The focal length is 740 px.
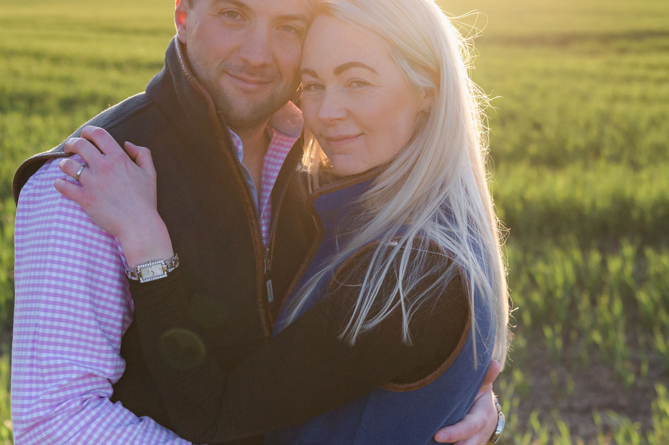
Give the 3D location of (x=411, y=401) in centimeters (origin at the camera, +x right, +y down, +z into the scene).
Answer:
(17, 39, 167)

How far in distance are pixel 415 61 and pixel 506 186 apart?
608 cm

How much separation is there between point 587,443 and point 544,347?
1067 millimetres

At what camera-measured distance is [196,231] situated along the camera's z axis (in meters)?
1.71

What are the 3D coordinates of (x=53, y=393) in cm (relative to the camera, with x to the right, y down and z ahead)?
(-58, 35, 151)

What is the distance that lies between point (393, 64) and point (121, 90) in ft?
44.2

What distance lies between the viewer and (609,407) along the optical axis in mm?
4845

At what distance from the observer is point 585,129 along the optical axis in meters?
11.1

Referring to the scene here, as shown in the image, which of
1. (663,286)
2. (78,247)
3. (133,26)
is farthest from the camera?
(133,26)

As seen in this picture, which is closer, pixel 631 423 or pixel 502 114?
pixel 631 423

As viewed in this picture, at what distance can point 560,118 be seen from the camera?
11817 mm

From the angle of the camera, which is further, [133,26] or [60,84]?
[133,26]

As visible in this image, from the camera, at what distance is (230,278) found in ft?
5.70

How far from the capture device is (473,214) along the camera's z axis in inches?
70.4

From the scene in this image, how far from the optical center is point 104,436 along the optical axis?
1.52 meters

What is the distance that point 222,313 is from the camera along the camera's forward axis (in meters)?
1.73

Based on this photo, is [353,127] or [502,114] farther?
[502,114]

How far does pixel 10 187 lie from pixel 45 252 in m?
6.77

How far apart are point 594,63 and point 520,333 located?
52.8ft

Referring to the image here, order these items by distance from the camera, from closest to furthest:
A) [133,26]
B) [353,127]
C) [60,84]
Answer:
[353,127], [60,84], [133,26]

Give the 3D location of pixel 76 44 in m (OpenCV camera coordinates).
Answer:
(-8.15, -5.63, 22.47)

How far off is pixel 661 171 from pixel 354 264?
750 centimetres

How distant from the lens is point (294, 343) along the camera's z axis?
157 centimetres
